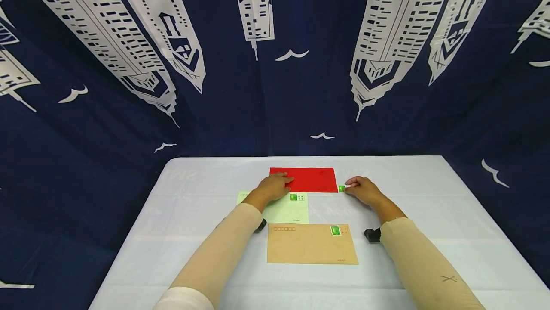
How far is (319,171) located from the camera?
0.707 m

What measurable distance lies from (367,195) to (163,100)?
2.023 ft

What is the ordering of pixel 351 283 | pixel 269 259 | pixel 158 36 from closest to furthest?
pixel 158 36 → pixel 351 283 → pixel 269 259

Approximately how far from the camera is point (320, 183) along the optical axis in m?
0.669

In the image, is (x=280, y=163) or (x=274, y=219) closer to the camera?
(x=274, y=219)

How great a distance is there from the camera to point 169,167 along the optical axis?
2.511 ft

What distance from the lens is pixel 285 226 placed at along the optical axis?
22.49 inches

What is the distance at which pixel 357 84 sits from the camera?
0.527m

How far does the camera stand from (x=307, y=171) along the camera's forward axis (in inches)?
27.88

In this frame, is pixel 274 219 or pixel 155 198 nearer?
pixel 274 219

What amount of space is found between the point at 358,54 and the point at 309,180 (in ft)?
1.358

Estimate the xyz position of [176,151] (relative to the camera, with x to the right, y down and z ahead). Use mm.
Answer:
(-349, -17, 768)

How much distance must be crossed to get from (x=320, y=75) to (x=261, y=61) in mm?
152

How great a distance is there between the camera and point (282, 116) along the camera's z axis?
2.022ft

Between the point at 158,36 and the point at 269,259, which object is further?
the point at 269,259

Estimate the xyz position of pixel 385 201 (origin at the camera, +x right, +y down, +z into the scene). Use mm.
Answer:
(281, 123, 498)

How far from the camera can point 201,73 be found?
1.565 feet

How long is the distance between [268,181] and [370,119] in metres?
0.368

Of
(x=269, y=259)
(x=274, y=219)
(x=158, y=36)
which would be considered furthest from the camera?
(x=274, y=219)

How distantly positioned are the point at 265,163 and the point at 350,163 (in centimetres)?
30.3

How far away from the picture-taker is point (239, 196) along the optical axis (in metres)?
0.654

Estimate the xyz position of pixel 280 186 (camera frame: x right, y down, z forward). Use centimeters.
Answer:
(3.0, 9.7, 57.5)

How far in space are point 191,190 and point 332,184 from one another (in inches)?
18.07
